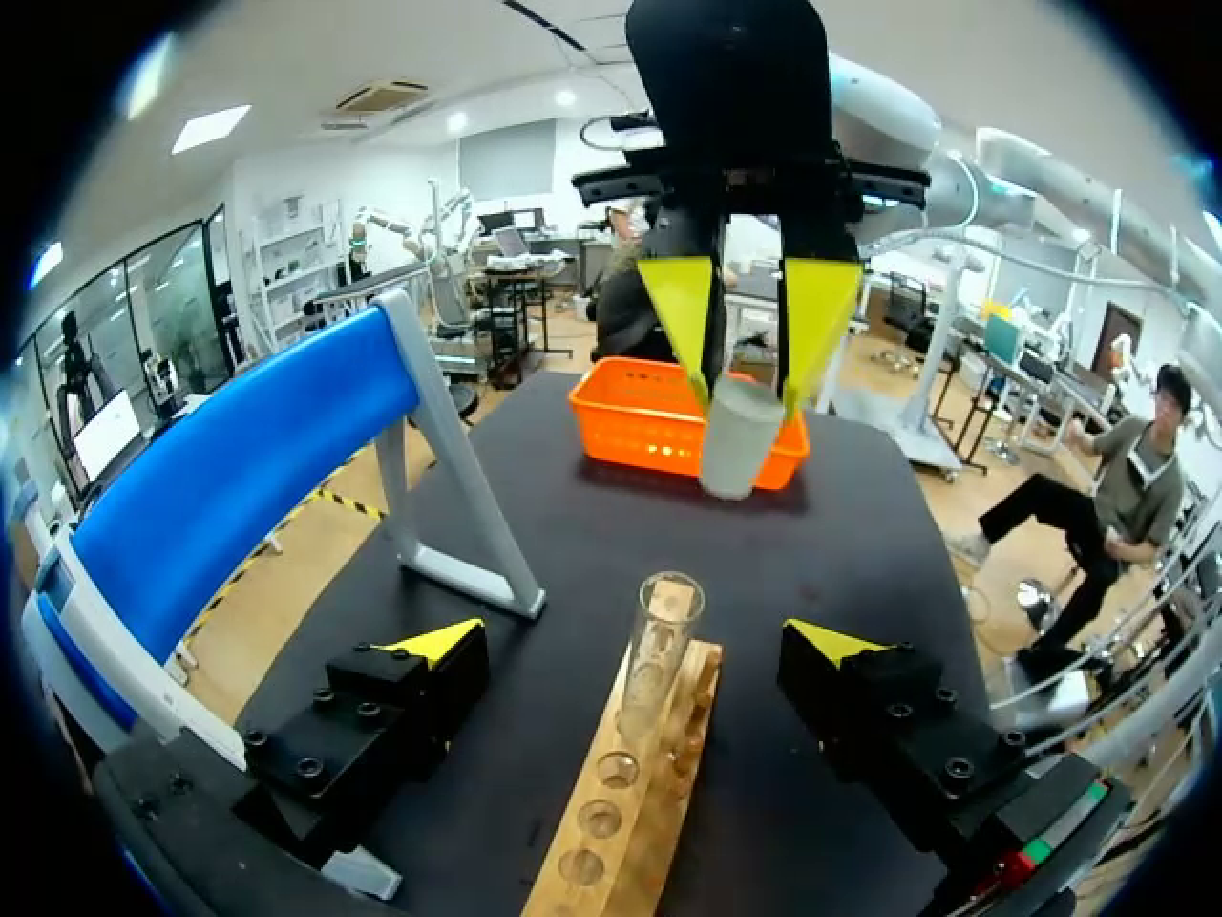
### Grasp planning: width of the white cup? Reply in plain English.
Side to side, the width of the white cup is about 1.7 cm.

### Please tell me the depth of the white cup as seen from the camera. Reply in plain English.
The white cup is at a depth of 9.2 cm.

